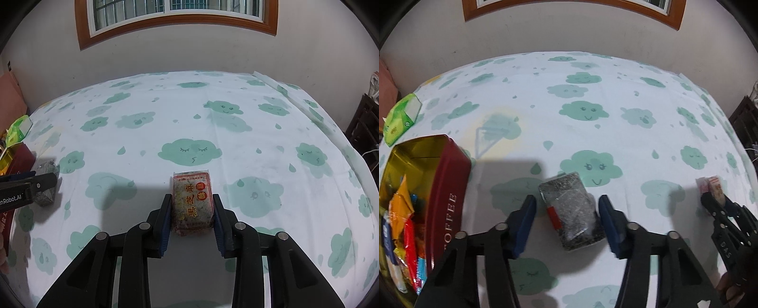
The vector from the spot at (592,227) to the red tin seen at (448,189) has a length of 134 millimetres.
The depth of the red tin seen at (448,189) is 103 millimetres.
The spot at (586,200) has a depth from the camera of 109 millimetres.
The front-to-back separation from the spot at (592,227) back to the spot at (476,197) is 33 millimetres.
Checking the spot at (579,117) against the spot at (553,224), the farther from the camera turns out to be the spot at (579,117).
